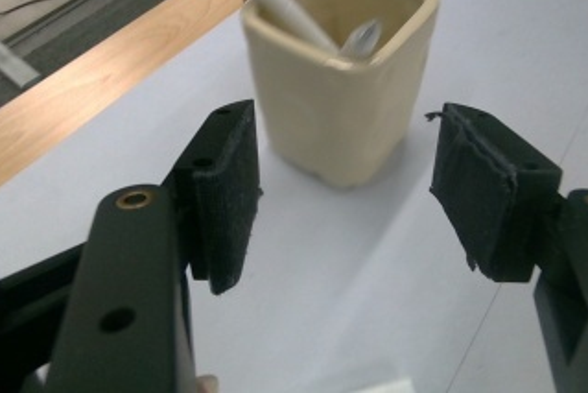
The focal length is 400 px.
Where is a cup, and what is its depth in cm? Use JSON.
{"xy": [336, 100], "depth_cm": 19.0}
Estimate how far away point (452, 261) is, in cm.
23.5
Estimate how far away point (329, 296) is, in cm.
22.5
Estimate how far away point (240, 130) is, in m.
0.10
